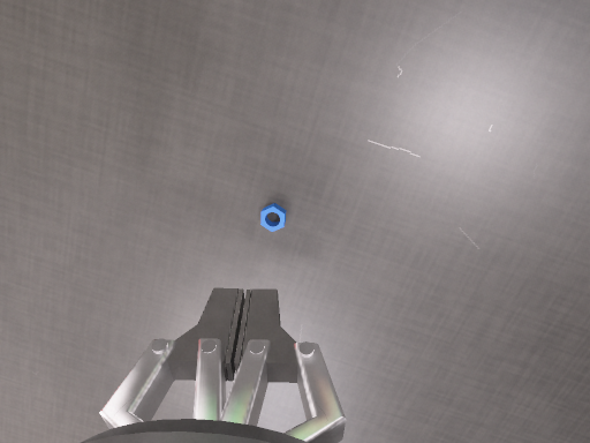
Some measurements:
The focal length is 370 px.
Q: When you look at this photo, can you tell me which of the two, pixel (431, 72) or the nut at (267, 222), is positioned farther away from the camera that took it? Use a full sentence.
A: Of the pair pixel (431, 72) and the nut at (267, 222), the one farther out is the nut at (267, 222).
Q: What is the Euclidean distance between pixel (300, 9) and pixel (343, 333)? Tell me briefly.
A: Straight-line distance, pixel (300, 9) to pixel (343, 333): 179 mm.
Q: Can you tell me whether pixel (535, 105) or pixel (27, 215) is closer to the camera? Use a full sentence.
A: When pixel (535, 105) and pixel (27, 215) are compared by distance to the camera, the closer is pixel (535, 105).
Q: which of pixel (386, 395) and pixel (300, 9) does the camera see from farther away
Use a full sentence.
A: Depth comparison of pixel (386, 395) and pixel (300, 9): the farther is pixel (386, 395).
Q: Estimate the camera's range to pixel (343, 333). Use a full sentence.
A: Measured from the camera, pixel (343, 333) is 231 mm away.
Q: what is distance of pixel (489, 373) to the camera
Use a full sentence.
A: In camera coordinates, pixel (489, 373) has a depth of 231 mm.
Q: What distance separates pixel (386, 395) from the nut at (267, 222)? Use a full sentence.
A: The nut at (267, 222) lies at a distance from pixel (386, 395) of about 140 mm.
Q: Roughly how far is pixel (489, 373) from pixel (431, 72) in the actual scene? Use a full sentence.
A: The distance separating pixel (489, 373) and pixel (431, 72) is roughly 181 mm.
